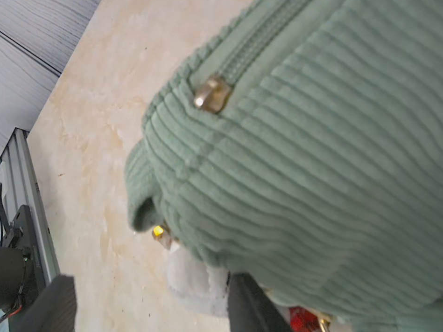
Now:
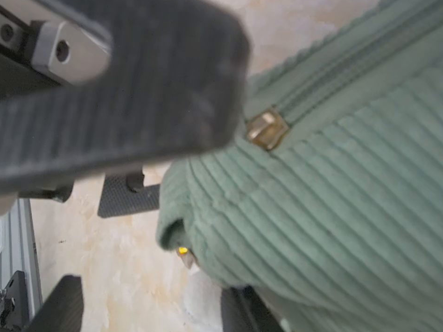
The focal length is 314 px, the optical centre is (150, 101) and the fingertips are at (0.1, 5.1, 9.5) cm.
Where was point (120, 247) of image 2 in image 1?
[113, 168]
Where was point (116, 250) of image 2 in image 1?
[110, 171]
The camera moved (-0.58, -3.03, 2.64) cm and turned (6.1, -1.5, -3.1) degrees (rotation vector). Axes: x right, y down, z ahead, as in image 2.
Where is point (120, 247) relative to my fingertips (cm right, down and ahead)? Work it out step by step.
Same point in image 1: (113, 168)
Lens distortion: small, but non-square pixels can throw off triangulation
Depth ≈ 29.7 cm
Right of the camera ≈ -2.9 cm
Down from the camera ≈ 12.9 cm
Offset = (right, down, depth) - fingertips = (-2.9, 12.9, 29.7) - (0.1, 5.1, 9.5) = (-3.0, 7.8, 20.2) cm
Would closing now pinch that exact spot? no
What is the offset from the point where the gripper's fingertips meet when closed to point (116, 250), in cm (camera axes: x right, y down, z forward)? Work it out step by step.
Same point in image 1: (110, 171)
Lens distortion: small, but non-square pixels can throw off triangulation
Depth ≈ 30.1 cm
Right of the camera ≈ -3.3 cm
Down from the camera ≈ 13.3 cm
Offset = (right, down, depth) - fingertips = (-3.3, 13.3, 30.1) - (0.1, 5.1, 9.5) = (-3.4, 8.2, 20.6) cm
Would closing now pinch that exact spot? no
